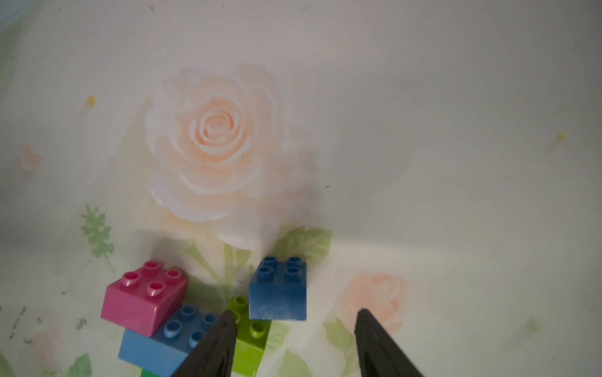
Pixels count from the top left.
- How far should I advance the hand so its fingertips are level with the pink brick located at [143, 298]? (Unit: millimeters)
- roughly 28 millimeters
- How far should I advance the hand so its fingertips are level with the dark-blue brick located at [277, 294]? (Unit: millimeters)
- roughly 18 millimeters
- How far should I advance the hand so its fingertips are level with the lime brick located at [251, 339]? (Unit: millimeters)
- roughly 17 millimeters
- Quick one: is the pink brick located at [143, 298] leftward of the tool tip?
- yes
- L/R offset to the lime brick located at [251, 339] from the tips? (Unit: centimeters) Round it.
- 3 centimeters left
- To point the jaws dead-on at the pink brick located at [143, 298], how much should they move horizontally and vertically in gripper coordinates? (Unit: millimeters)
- 96 millimeters left and 24 millimeters down
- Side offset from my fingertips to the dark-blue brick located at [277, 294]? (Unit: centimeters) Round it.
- 1 centimeter left
